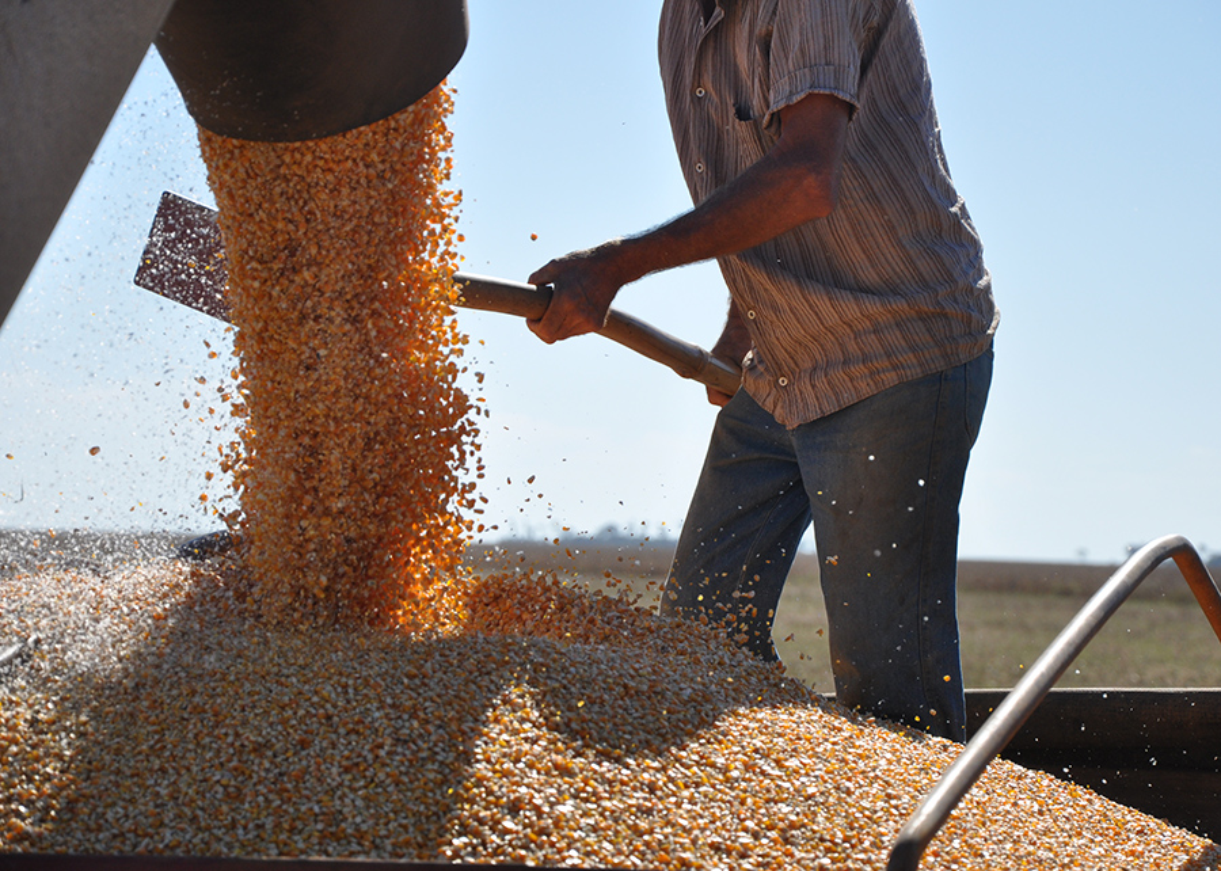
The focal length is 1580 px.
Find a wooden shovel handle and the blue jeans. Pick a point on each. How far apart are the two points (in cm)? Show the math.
Wooden shovel handle: pixel (613, 330), depth ≈ 198.9 cm
Blue jeans: pixel (856, 536), depth ≈ 182.5 cm
Difference in the image plane ≈ 37.4 cm
Depth difference = 198.9 - 182.5 = 16.4 cm
Straight-line distance = √(difference in the image plane² + depth difference²) = √(37.4² + 16.4²) = 40.8 cm
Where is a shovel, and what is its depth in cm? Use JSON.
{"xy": [204, 285], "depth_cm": 182.9}
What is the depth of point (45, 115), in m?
1.325
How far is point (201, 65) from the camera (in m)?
1.629
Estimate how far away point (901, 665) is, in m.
1.814
